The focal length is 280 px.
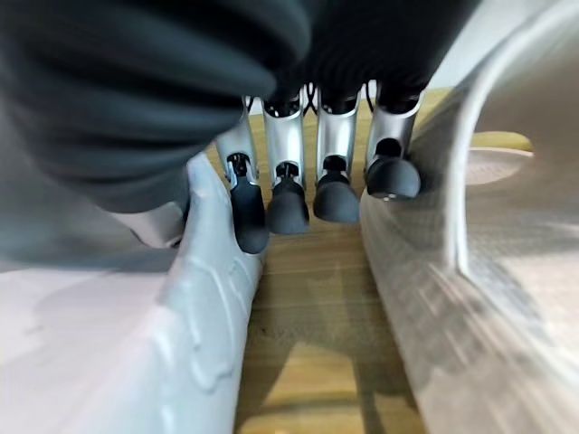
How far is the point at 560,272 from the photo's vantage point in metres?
0.118

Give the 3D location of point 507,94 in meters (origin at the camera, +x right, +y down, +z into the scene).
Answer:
(0.094, -0.056, 0.116)

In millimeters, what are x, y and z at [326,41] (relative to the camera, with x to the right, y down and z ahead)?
(10, -39, 58)

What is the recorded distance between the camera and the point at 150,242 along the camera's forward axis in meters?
0.100

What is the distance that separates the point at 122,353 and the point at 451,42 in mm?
100

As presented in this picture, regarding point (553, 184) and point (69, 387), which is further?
point (553, 184)

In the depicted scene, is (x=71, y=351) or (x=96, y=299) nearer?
(x=71, y=351)

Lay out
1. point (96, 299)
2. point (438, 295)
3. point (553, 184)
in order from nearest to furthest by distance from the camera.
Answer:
point (438, 295) < point (96, 299) < point (553, 184)

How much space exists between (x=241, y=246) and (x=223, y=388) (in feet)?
0.160

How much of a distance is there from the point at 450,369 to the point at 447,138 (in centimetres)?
6.7

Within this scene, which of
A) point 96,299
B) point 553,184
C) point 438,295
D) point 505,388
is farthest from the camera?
point 553,184

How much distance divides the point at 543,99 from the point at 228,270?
0.143 meters

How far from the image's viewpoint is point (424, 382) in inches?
3.31

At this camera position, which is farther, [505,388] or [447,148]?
[447,148]

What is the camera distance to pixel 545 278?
11.7 centimetres

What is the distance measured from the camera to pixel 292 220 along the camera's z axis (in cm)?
9.7

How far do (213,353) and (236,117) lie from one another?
0.064m

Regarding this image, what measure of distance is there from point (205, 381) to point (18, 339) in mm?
65

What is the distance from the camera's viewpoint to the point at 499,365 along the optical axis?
0.067 m

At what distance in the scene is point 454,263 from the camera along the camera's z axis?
8.4 cm

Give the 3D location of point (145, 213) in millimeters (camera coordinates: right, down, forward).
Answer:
(-38, -5, 84)

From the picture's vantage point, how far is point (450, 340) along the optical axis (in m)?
0.079

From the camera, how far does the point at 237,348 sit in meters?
0.094
